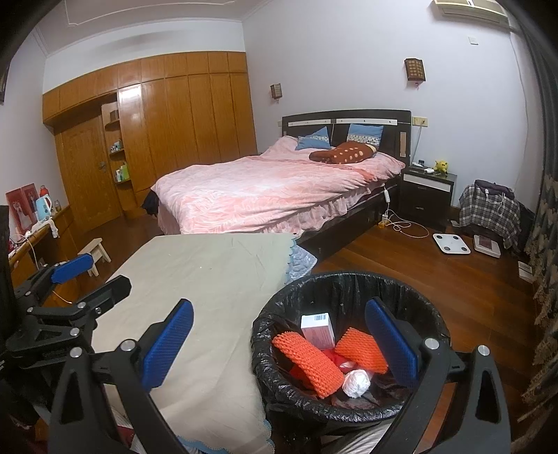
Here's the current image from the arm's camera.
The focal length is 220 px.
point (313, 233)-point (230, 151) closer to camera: point (313, 233)
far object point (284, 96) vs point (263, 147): point (263, 147)
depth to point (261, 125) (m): 3.49
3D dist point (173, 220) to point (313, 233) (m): 0.83
